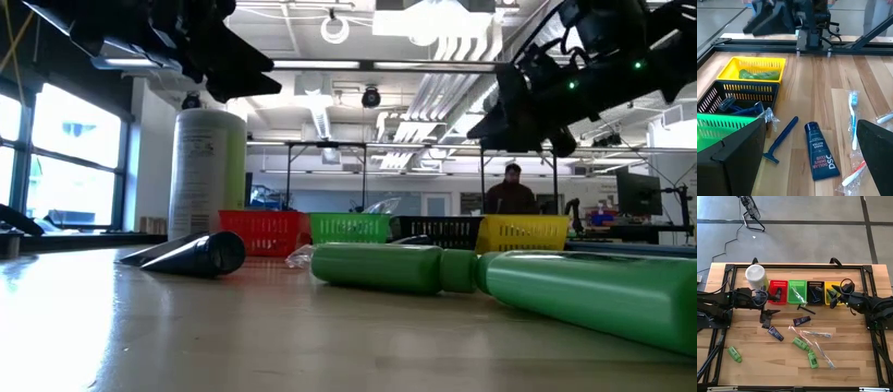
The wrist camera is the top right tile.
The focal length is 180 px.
[request] Do you know how far the fingertips are from the yellow basket at (738, 66)?
A. 44.5 centimetres B. 20.6 centimetres
[reply] A.
